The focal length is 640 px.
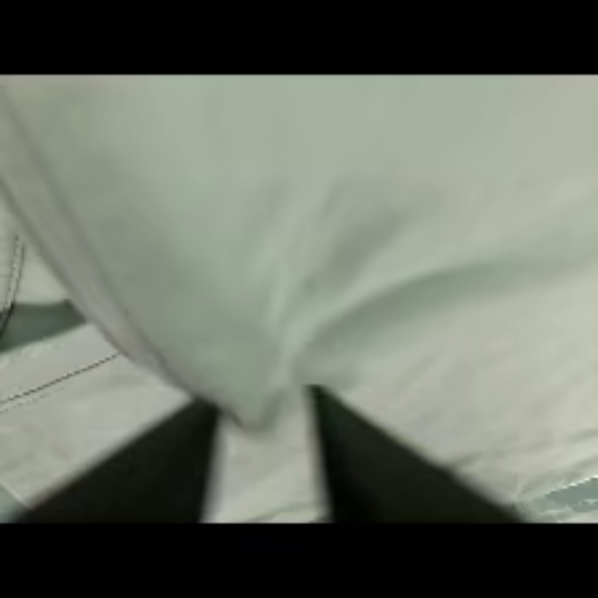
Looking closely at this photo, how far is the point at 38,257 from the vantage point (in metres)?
0.190

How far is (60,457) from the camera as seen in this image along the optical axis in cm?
24.9

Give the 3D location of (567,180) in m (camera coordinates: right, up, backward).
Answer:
(0.108, 0.048, -0.239)

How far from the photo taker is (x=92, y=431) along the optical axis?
24.5 centimetres

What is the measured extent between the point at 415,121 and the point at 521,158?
49mm

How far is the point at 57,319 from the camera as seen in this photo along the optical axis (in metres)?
0.205

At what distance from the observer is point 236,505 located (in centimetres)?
31.3

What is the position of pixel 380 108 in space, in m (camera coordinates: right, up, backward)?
(0.031, 0.061, -0.194)

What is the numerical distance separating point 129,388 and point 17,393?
3.8 centimetres

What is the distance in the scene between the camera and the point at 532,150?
0.735 ft

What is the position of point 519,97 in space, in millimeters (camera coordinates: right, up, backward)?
(78, 69, -207)

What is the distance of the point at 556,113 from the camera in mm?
217

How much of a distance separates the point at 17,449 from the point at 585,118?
237 mm

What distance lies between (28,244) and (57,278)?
0.048ft

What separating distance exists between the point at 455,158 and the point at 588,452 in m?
0.274

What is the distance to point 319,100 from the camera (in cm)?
18.6

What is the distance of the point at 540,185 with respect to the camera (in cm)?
23.6

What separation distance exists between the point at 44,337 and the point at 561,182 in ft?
0.632
